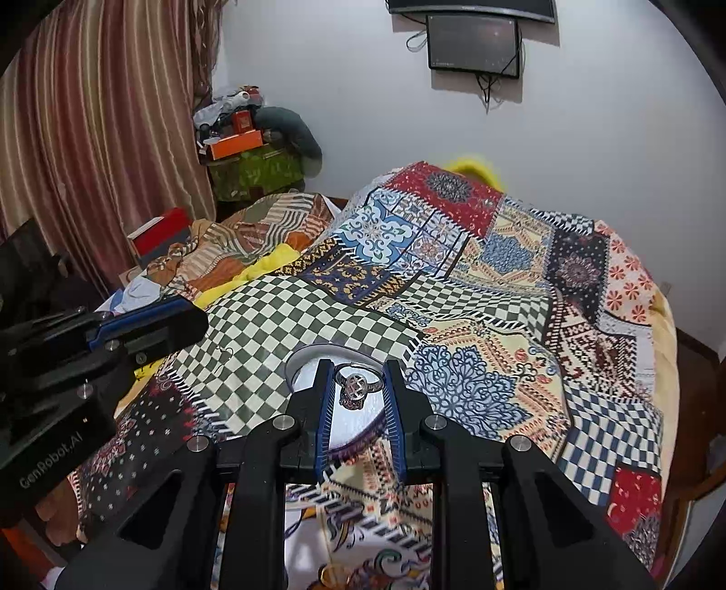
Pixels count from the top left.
Query: The spot at (216, 225) vs the thin earring hook at (223, 353): is the first one nearer the camera?
Result: Nope
Query: Identify the one closer to the camera: the cluttered shelf at (245, 150) or the red box at (159, 234).
Result: The red box
Query: Depth to the spot at (333, 449), please.
Result: Around 184 mm
